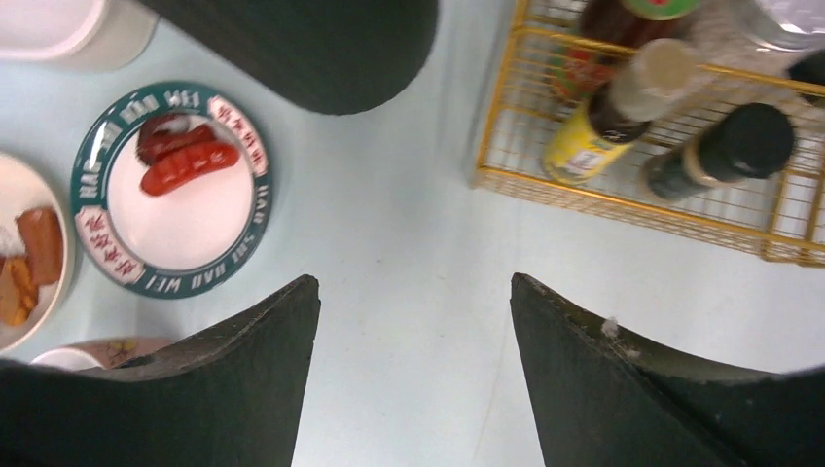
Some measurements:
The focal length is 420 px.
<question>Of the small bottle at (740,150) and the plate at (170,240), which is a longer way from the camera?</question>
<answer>My answer is the plate.</answer>
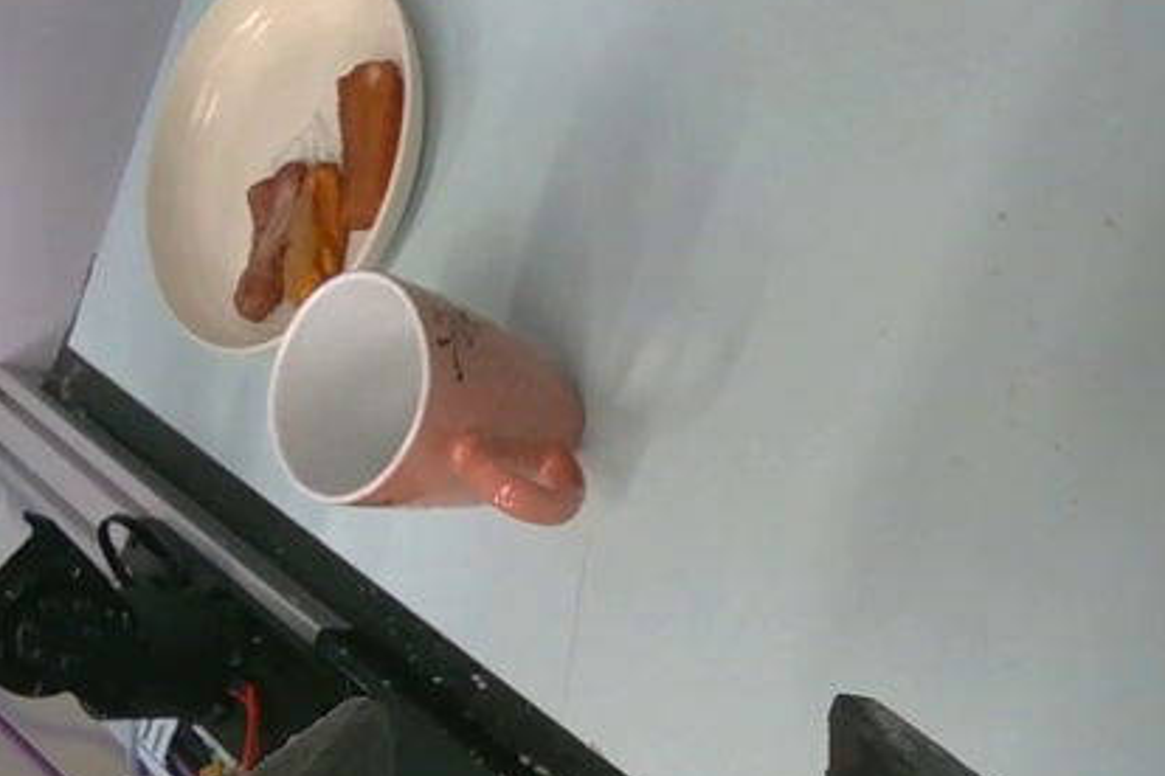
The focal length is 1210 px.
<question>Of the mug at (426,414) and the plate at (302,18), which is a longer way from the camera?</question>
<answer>My answer is the plate.</answer>
